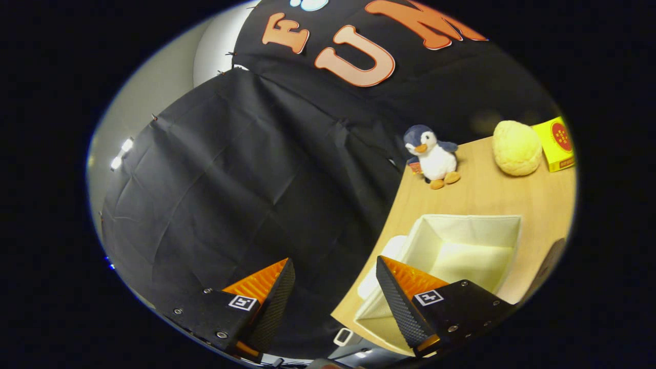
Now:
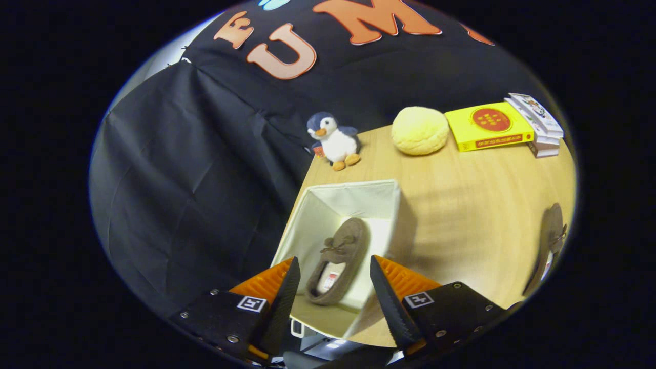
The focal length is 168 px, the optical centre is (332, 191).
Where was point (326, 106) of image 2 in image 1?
[412, 116]
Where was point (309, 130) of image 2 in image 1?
[408, 145]
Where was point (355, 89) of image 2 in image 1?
[441, 98]
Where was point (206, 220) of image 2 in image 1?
[285, 232]
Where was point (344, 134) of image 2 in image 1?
[444, 150]
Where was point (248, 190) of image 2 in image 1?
[332, 203]
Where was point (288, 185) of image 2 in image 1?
[372, 199]
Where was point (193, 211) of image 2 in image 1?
[272, 223]
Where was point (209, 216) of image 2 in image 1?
[289, 228]
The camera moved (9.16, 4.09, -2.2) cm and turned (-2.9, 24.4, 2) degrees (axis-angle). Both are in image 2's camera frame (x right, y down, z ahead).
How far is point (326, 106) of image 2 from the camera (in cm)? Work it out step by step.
Same point in image 1: (412, 116)
Lens distortion: too large to triangulate
Depth ≈ 70.4 cm
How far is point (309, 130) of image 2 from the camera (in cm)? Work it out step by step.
Same point in image 1: (408, 145)
Lens distortion: too large to triangulate
Depth ≈ 52.3 cm
